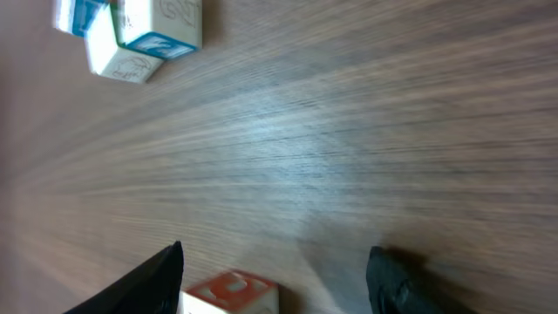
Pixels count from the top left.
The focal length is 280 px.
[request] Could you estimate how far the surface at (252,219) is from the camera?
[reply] 5.2 in
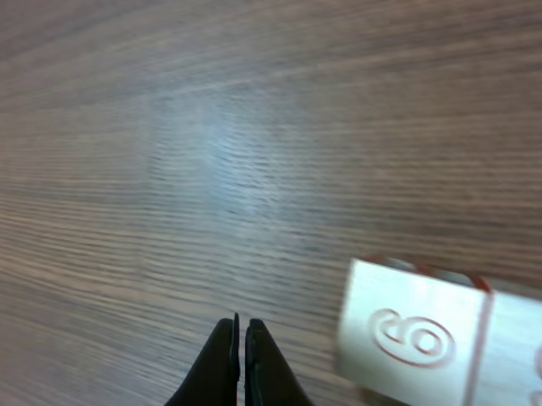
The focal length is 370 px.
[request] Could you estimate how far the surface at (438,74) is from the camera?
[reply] 4.6 in
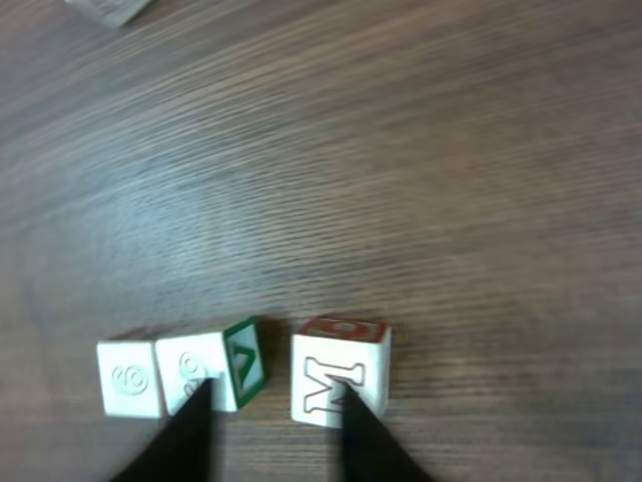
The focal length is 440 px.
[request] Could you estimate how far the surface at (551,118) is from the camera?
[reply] 5.9 in
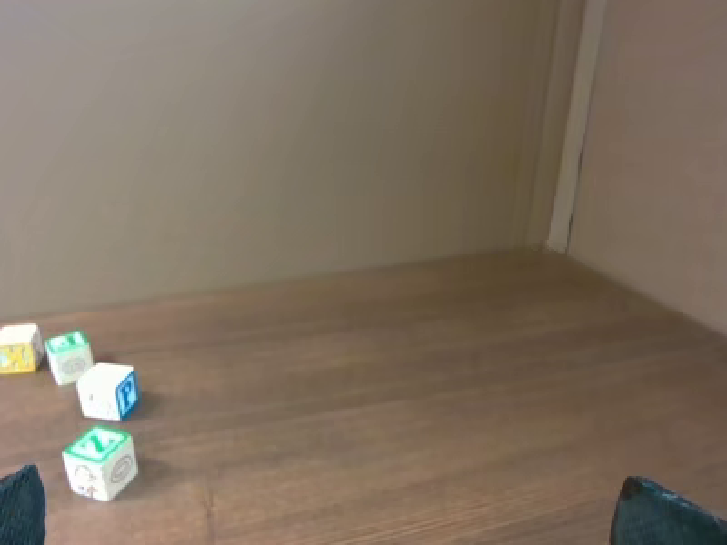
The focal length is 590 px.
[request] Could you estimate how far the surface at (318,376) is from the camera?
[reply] 18.8 in
